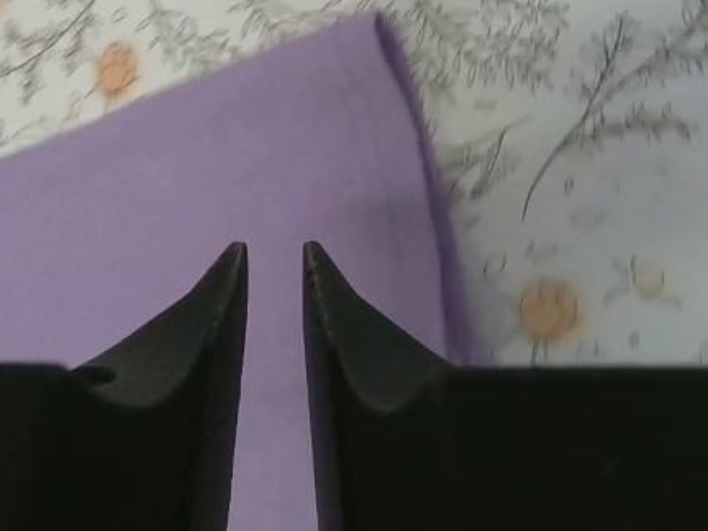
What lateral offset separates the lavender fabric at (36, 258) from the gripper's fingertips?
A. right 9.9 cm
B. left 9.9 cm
B

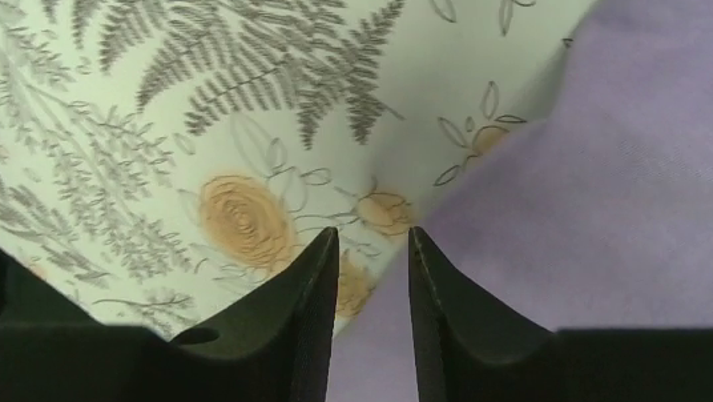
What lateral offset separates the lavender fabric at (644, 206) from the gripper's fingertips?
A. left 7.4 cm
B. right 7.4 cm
B

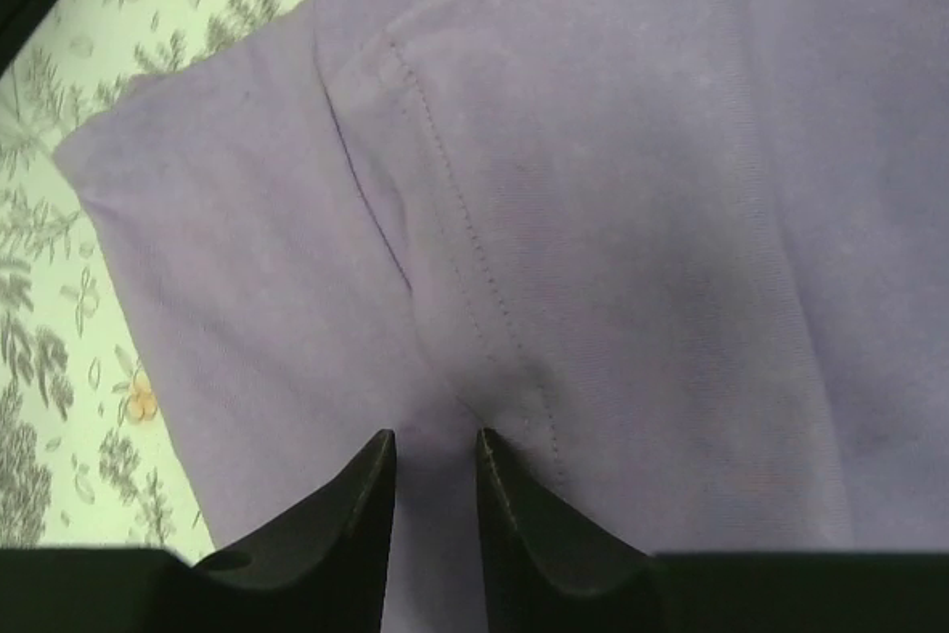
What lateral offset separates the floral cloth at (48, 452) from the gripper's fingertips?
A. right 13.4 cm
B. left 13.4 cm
B

